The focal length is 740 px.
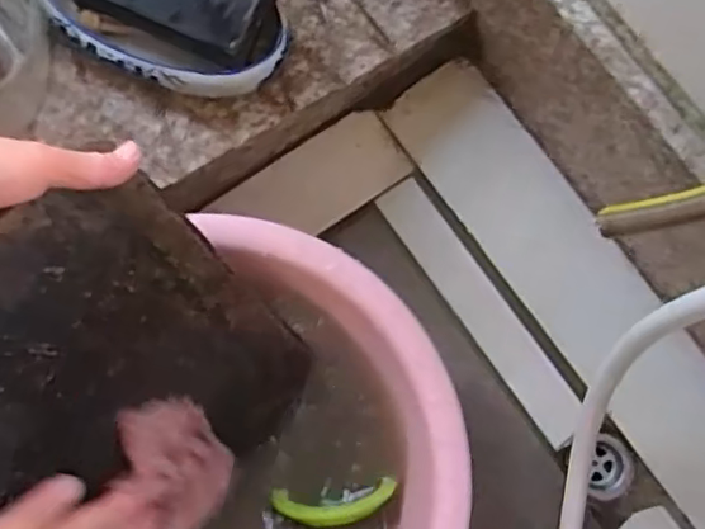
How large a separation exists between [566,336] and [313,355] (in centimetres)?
23.0

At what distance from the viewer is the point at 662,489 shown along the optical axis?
0.598 meters

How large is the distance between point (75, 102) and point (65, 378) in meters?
0.217

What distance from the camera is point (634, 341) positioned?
473mm

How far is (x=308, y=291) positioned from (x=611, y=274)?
0.881 feet

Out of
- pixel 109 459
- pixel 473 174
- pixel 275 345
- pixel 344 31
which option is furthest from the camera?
pixel 473 174

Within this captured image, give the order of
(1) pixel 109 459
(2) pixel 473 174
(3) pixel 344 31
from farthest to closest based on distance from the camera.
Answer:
(2) pixel 473 174, (3) pixel 344 31, (1) pixel 109 459

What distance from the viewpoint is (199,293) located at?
473 mm

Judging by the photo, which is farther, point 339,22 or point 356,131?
point 356,131

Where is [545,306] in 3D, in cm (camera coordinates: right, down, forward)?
(16.8, 3.6, 64.6)

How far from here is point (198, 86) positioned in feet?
1.732

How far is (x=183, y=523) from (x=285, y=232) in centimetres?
21.1

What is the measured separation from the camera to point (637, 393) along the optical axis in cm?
60.0

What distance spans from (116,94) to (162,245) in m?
0.165

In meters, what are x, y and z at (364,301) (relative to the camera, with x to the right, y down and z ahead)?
(0.008, 0.026, 0.520)

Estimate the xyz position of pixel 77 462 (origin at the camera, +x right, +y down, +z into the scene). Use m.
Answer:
(-0.166, 0.120, 0.450)

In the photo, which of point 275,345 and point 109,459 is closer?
point 109,459

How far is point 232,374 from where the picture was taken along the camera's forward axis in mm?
514

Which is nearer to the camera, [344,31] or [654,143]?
[654,143]

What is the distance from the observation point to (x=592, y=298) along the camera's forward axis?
634 millimetres

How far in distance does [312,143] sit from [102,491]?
33.9 cm

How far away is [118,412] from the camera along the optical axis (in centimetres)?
46.0

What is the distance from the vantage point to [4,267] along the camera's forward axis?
385mm
